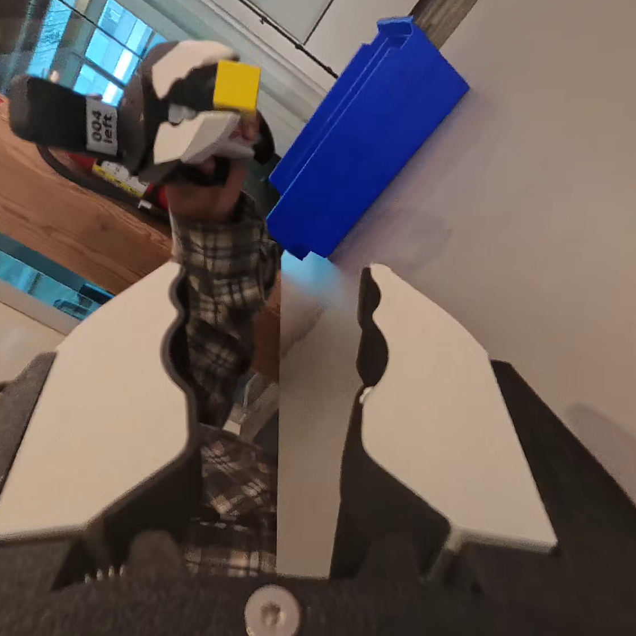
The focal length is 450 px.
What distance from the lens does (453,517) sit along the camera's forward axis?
0.217ft

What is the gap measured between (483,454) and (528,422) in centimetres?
1.2

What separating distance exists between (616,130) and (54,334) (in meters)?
2.626

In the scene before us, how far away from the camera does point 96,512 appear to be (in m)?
0.061

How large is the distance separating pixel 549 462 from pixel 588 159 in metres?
0.298

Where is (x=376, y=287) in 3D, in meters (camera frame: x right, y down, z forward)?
(0.014, -0.008, 0.117)

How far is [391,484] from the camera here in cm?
7.0

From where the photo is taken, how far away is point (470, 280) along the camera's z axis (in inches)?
13.59

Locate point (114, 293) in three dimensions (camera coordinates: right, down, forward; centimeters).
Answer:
(-41.9, -5.0, 88.9)

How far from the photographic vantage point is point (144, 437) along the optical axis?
72 millimetres

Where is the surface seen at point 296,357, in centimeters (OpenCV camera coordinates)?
(-2.9, 4.6, 53.5)

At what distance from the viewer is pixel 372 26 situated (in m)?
4.510

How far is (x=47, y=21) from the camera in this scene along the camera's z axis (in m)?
3.681

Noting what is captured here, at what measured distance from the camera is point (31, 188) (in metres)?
0.766

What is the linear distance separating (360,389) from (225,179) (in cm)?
20.2

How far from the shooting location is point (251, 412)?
1.094 meters
